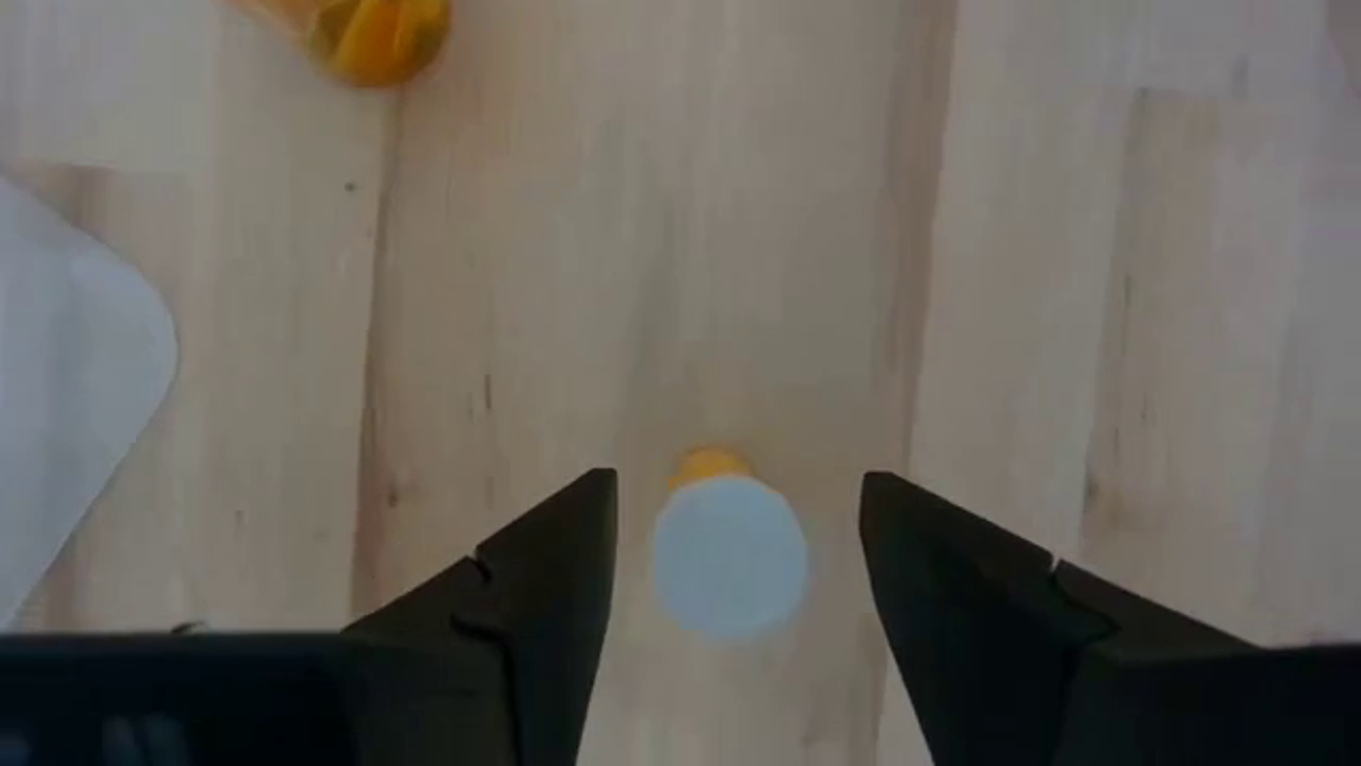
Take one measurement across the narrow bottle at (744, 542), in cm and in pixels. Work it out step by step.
Actual size ≈ 2.6 cm
Opposite edges: (653, 542), (804, 542)
Apparent size = 804 - 653 = 151 px
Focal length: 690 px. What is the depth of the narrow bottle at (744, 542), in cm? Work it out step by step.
Depth = focal length · actual size / apparent size = 690 · 2.6 / 151 = 11.9 cm
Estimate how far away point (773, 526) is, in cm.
12.1
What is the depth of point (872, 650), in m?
0.182
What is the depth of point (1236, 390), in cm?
18.3
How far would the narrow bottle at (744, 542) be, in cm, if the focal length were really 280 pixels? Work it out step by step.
Depth = focal length · actual size / apparent size = 280 · 2.6 / 151 = 4.8 cm
